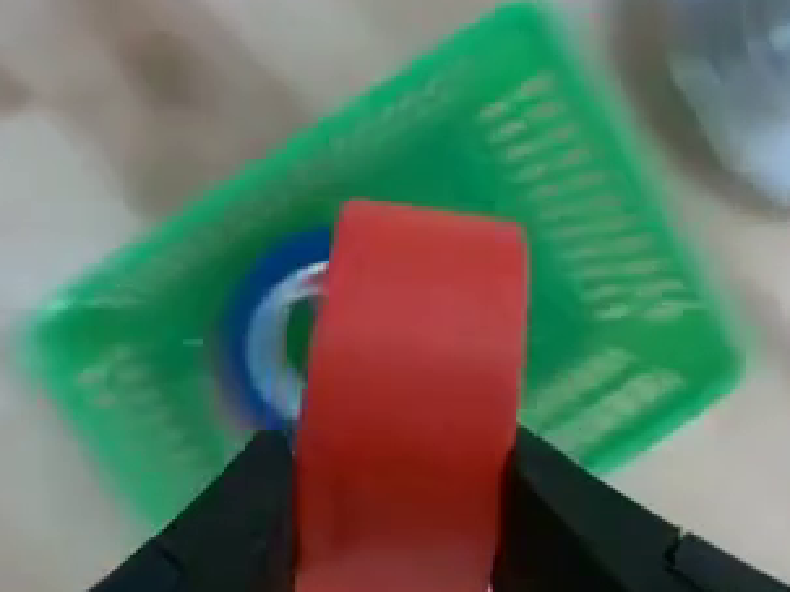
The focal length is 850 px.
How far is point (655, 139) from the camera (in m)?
0.275
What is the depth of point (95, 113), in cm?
25.6
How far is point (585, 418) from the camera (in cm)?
26.8
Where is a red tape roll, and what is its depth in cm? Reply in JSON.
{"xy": [418, 337], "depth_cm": 9.6}
